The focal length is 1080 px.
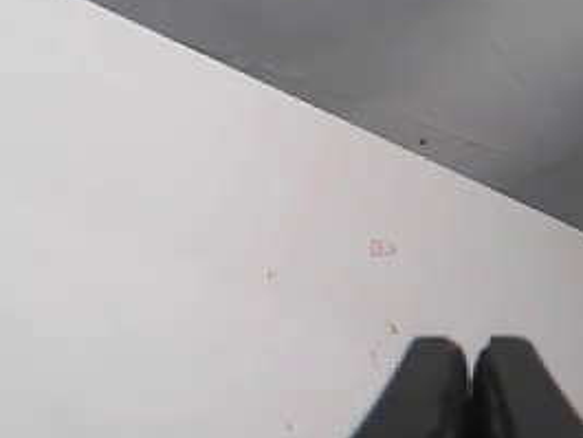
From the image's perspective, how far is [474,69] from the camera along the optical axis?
0.957m

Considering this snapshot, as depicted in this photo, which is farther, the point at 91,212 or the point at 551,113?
the point at 551,113

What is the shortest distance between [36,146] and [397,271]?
186 millimetres

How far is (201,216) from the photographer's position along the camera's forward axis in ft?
1.753

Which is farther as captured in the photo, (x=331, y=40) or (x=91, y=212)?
(x=331, y=40)

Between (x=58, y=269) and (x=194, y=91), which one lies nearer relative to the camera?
(x=58, y=269)

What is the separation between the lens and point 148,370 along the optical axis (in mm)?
433

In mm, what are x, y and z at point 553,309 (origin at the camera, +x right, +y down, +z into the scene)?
(146, 51, 596)

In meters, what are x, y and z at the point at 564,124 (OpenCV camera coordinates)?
(0.247, -0.086, 0.964)

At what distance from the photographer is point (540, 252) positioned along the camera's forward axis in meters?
0.649

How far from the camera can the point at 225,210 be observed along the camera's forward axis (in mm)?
549

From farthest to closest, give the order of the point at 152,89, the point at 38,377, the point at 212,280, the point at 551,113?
the point at 551,113
the point at 152,89
the point at 212,280
the point at 38,377

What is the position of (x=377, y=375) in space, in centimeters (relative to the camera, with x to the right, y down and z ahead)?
(3.8, 6.9, 48.5)

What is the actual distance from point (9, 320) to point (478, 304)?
24.6 centimetres

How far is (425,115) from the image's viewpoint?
0.990 m

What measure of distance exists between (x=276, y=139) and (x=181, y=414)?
0.804 feet

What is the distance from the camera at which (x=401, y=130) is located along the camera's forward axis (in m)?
1.003

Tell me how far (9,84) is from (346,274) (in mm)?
192

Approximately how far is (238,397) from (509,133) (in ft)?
1.977

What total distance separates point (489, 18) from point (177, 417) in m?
0.607

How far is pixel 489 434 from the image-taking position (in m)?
0.094

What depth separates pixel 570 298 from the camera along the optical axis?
2.014ft

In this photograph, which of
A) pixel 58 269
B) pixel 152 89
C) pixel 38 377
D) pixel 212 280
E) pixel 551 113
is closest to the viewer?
pixel 38 377
